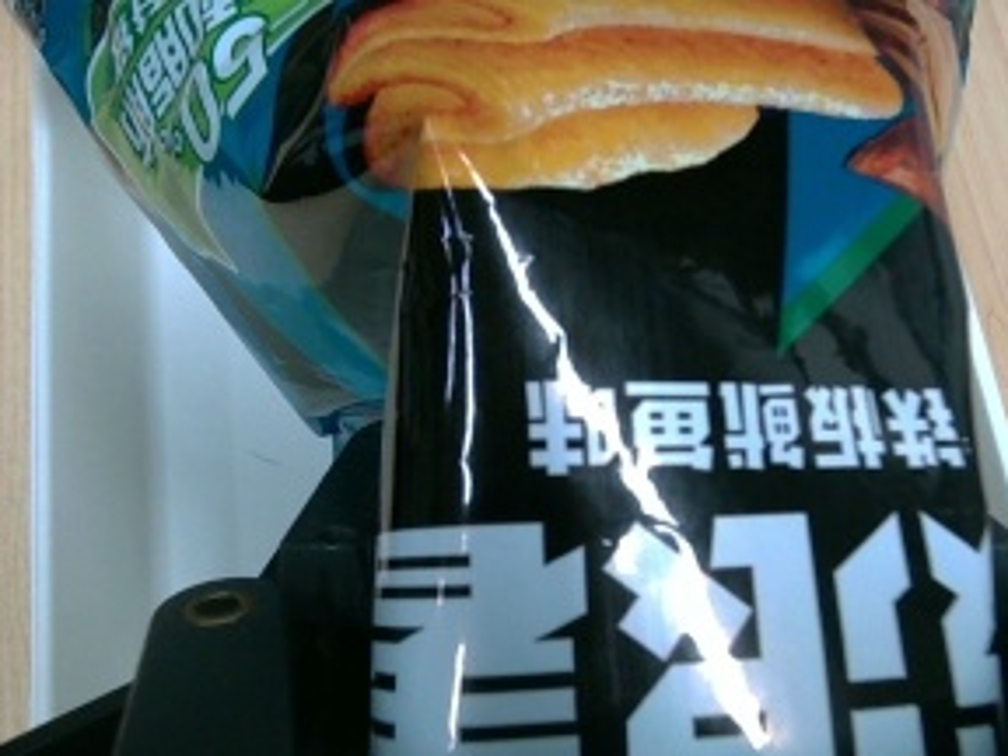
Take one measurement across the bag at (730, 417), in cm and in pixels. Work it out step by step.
Physical span ≈ 5.1 cm
Edge pixels: (389, 437), (970, 403)
Span in the image = sqrt((970 - 389)^2 + (437 - 403)^2) = 582 px
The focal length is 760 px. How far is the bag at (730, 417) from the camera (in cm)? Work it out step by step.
Distance from the camera = focal length * physical span / span in the image = 760 * 5.1 / 582 = 6.7 cm
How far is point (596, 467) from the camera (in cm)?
6.2
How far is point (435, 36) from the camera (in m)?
0.07
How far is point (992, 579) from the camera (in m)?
0.07
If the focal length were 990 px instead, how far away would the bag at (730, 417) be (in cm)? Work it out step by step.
Distance from the camera = focal length * physical span / span in the image = 990 * 5.1 / 582 = 8.7 cm
